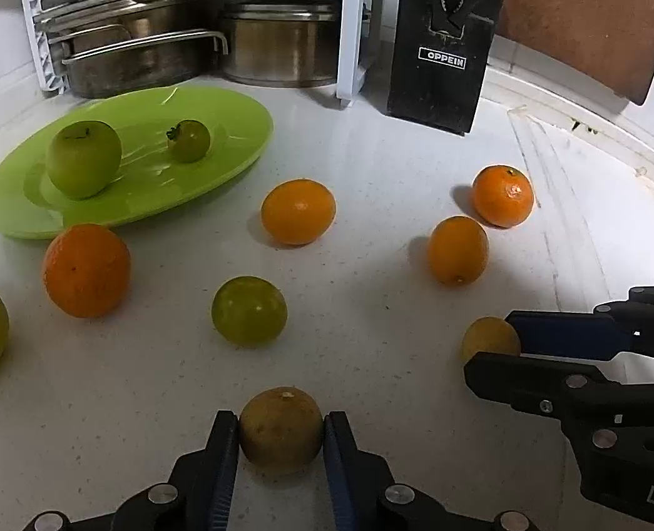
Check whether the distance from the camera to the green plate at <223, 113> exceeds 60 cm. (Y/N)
N

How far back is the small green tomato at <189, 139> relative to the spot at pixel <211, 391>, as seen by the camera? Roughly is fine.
approx. 9 cm

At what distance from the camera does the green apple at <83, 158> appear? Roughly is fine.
approx. 18 cm

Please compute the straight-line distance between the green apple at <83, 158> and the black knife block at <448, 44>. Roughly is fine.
approx. 30 cm

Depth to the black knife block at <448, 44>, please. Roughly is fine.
approx. 29 cm

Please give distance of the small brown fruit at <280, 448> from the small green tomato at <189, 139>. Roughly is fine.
approx. 20 cm

